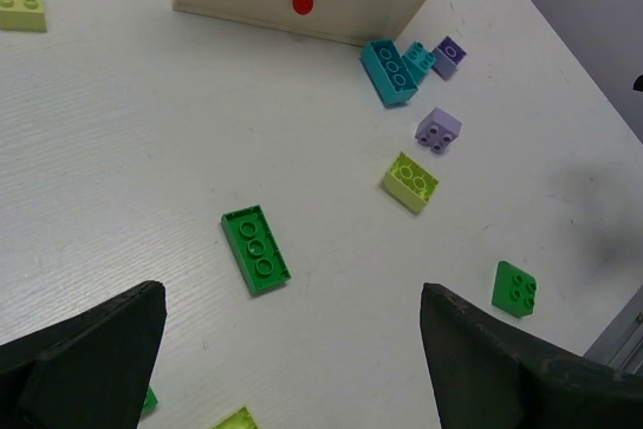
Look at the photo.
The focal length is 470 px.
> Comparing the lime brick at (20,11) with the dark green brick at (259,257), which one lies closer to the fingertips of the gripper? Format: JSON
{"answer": "dark green brick"}
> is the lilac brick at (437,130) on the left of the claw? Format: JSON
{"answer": false}
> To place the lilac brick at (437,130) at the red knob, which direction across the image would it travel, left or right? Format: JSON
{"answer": "left"}
